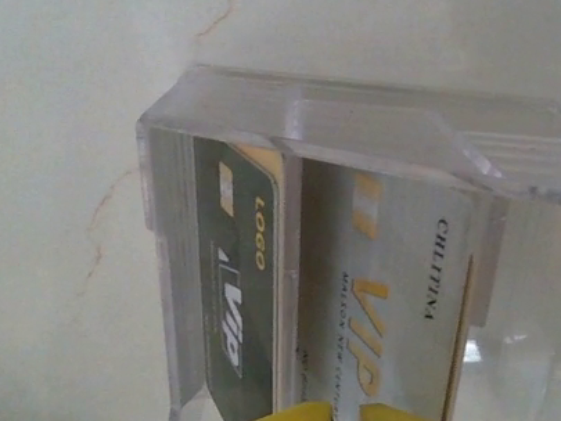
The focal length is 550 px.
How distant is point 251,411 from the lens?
5.16 inches

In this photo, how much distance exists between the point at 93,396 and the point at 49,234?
6.6 cm

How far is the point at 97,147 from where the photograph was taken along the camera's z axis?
6.60 inches

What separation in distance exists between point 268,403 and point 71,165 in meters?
0.097

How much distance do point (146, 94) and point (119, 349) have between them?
9.2cm

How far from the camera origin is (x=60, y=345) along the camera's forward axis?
206 mm

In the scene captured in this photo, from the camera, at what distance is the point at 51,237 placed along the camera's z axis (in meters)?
0.188

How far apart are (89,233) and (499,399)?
0.445 feet

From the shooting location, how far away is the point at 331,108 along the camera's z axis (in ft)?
0.400

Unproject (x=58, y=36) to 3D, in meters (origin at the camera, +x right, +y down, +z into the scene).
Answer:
(-0.061, -0.048, 0.159)

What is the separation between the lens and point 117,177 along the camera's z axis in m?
0.169

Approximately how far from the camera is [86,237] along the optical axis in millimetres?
182

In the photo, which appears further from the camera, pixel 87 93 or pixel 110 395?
pixel 110 395

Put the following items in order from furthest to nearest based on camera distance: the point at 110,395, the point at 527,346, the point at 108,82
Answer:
the point at 110,395
the point at 108,82
the point at 527,346

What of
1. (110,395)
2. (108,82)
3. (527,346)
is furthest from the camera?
(110,395)

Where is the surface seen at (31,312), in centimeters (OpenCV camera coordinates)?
(-9.0, 3.7, 20.5)

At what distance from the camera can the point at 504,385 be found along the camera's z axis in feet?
0.473

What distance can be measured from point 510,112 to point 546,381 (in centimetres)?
7.5

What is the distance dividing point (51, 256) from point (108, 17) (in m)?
0.084

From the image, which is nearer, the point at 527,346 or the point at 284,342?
the point at 284,342

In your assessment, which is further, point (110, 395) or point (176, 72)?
point (110, 395)

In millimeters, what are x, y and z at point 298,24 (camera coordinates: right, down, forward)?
(5, -45, 133)

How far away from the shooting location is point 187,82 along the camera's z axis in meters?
0.146
